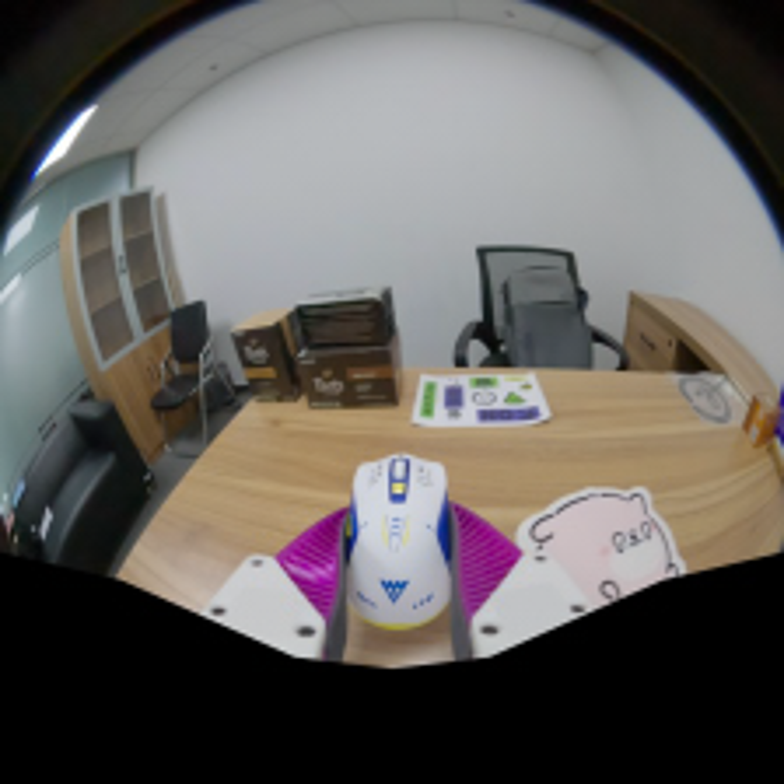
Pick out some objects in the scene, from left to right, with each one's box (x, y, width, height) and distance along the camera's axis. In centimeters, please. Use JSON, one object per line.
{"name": "black chair", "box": [150, 301, 78, 157], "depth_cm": 172.1}
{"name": "brown cardboard box", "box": [231, 308, 70, 94], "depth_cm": 47.6}
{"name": "brown cardboard box", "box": [298, 332, 104, 78], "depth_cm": 46.3}
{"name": "sticker sheet", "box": [413, 374, 140, 53], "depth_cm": 47.4}
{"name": "black chair", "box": [455, 245, 175, 126], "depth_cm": 111.1}
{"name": "gray backpack", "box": [504, 266, 88, 102], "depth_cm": 99.0}
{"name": "pink pig mouse pad", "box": [514, 486, 172, 123], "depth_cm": 21.2}

